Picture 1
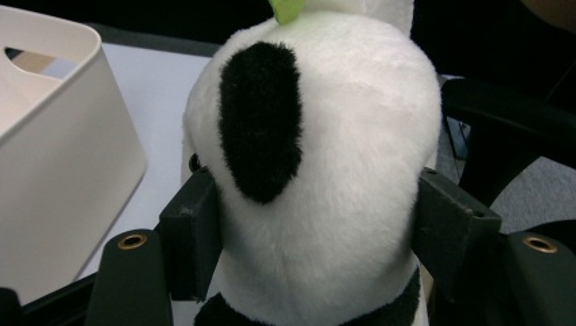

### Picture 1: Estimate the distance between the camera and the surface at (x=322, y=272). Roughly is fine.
3 inches

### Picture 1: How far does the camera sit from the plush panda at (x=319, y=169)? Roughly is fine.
3 inches

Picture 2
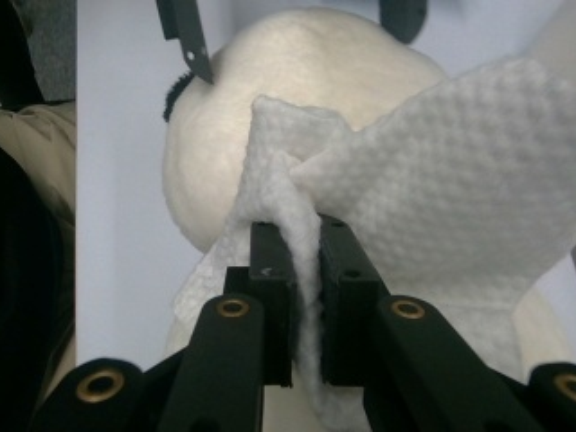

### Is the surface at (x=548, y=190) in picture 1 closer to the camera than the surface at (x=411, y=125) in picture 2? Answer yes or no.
no

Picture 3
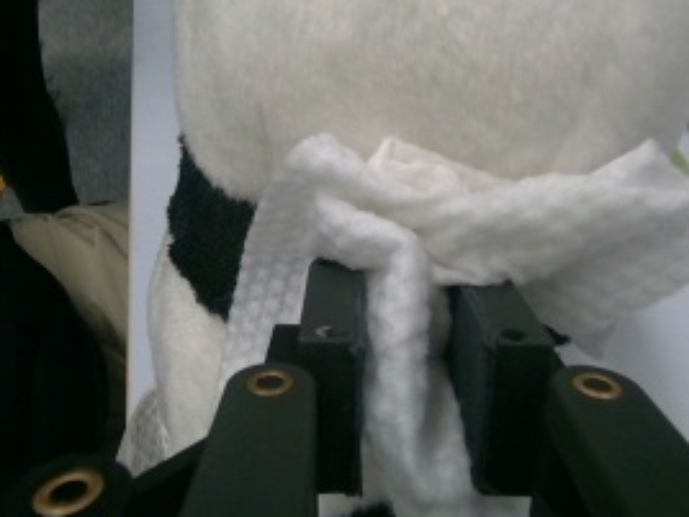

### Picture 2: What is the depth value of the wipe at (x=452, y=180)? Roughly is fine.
4 inches

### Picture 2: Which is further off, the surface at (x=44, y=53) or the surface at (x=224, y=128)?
the surface at (x=44, y=53)

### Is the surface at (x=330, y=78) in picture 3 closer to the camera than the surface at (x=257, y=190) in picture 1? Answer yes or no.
no

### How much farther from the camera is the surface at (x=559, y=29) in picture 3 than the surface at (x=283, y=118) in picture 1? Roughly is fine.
1 inch

